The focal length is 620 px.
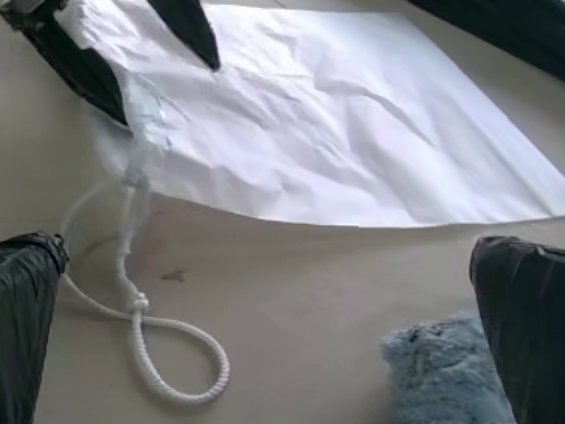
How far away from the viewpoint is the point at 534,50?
0.44 m

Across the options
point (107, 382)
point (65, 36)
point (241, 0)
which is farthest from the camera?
point (241, 0)

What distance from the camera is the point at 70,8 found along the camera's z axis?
0.991 ft

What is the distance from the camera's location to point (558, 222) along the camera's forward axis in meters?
0.32

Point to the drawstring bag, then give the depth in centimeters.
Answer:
[334, 123], 32.8 centimeters

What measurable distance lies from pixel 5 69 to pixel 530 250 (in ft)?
0.85

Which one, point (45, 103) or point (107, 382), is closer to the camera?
point (107, 382)

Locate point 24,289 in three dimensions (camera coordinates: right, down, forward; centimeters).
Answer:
(-3.6, 1.1, 8.1)

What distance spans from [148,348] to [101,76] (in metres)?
0.13

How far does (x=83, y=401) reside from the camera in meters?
0.17

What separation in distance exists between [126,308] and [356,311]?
0.09 m

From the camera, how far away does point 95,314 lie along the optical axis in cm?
19.8

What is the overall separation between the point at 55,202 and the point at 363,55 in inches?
9.38

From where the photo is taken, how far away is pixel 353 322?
0.23m

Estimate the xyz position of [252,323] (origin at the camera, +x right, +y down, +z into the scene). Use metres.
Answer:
(-0.011, 0.039, 0.215)

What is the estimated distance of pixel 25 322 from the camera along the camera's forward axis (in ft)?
0.27

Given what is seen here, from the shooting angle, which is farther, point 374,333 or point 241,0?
point 241,0

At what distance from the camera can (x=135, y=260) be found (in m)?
0.22
